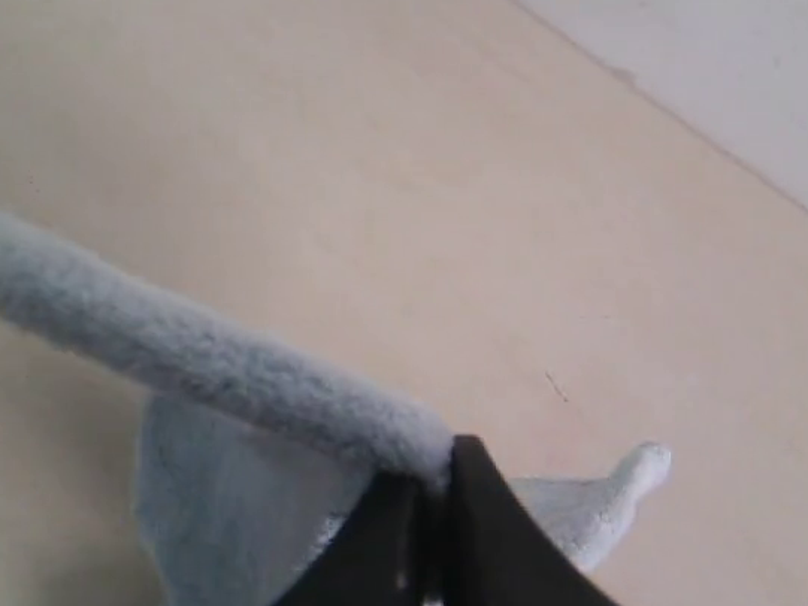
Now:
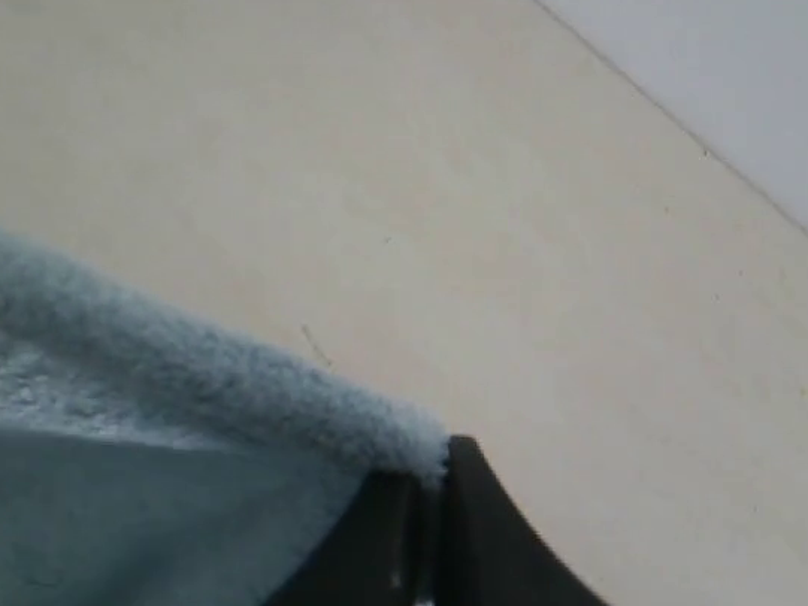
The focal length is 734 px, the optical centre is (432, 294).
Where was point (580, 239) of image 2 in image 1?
[746, 332]
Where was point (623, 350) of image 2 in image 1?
[784, 418]
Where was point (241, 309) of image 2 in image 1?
[496, 365]
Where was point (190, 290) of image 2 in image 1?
[463, 349]
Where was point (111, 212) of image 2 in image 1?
[415, 296]
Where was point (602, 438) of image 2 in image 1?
[768, 484]
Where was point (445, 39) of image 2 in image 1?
[637, 185]
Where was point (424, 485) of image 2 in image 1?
on the gripper
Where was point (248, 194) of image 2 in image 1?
[501, 288]
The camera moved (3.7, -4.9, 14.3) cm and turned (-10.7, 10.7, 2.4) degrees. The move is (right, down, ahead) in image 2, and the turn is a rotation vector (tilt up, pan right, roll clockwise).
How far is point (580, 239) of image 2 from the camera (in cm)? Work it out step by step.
In image 1: (746, 332)
Lens distortion: small
Corrected for the turn = (746, 332) rotated by (10.7, -10.7, -2.4) degrees = (594, 186)
Shift in y = 186 − 239 = -53 px
Pixels from centre = 186 − 294 = -108 px
Depth = (focal length × move down − pixels from centre × move ahead) / shift = (734 × (-4.9) − (-108) × 14.3) / (-53) = (-3596.6 − (-1544.4)) / (-53) = -2052.2 / (-53) = 38.7 cm
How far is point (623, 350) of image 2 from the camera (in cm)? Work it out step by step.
In image 1: (784, 418)
Lens distortion: small
Corrected for the turn = (784, 418) rotated by (10.7, -10.7, -2.4) degrees = (626, 265)
Shift in y = 265 − 350 = -85 px
Pixels from centre = 265 − 294 = -29 px
Depth = (focal length × move down − pixels from centre × move ahead) / shift = (734 × (-4.9) − (-29) × 14.3) / (-85) = (-3596.6 − (-414.7)) / (-85) = -3181.9 / (-85) = 37.4 cm
